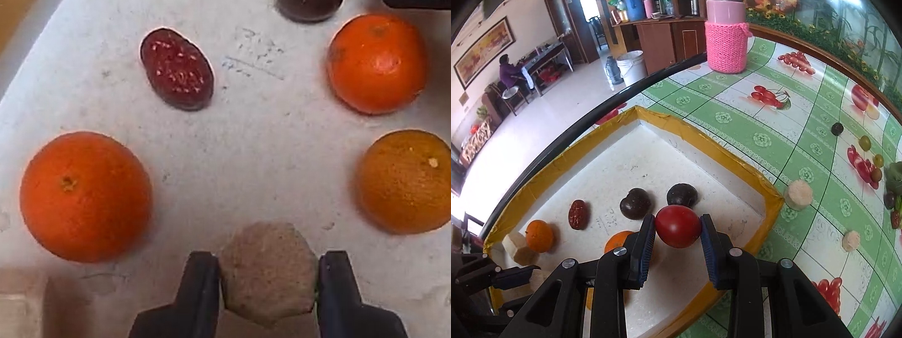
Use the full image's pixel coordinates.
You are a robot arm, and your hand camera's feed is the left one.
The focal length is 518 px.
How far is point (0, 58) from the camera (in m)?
0.149
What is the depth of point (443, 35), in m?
0.208
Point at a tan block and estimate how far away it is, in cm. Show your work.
Location: (266, 281)
Opposite edges: (264, 222), (276, 323)
Apparent size = sqrt((276 - 264)**2 + (323 - 222)**2) = 102 px
Physical size ~ 2.5 cm
Depth = focal length * physical size / apparent size = 518 * 2.5 / 102 = 12.7 cm
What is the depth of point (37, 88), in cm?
16.1
